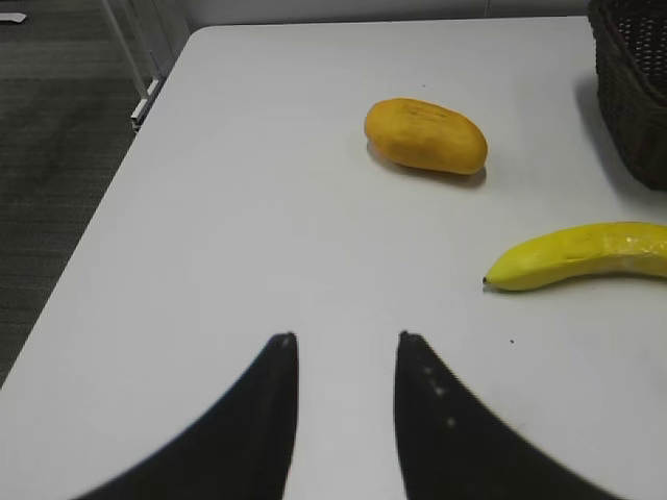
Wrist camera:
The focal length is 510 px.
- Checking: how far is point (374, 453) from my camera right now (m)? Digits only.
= 0.313
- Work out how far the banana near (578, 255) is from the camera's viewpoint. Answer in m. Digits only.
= 0.356
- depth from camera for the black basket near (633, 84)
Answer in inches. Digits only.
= 15.2
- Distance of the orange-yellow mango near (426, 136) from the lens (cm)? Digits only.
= 42.3
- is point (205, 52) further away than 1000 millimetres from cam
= No
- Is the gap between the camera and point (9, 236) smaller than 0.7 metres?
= No
